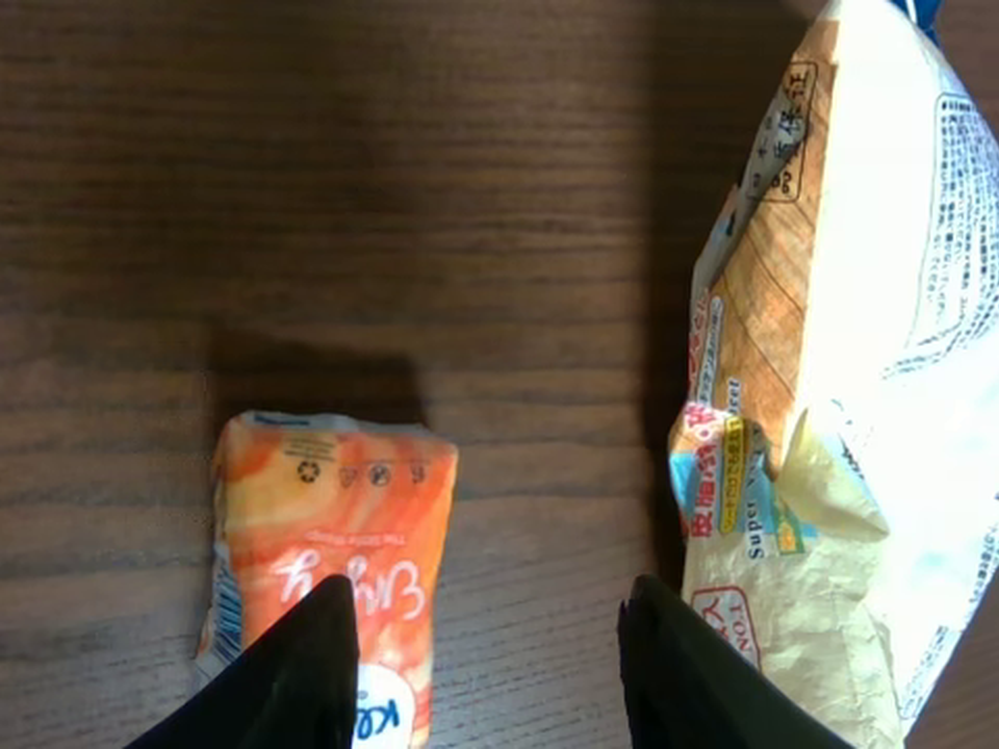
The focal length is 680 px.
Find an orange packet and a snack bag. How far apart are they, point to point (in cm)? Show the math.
Orange packet: at (329, 552), depth ~ 14.0 cm
Snack bag: at (875, 356), depth ~ 14.8 cm
Difference in the image plane ~ 12.5 cm
Depth difference = 14.8 - 14.0 = 0.8 cm
Distance = sqrt(difference in the image plane**2 + depth difference**2) = sqrt(12.5**2 + 0.8**2) = 12.5 cm
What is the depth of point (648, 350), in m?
0.200
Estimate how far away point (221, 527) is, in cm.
14.2
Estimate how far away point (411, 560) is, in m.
0.146
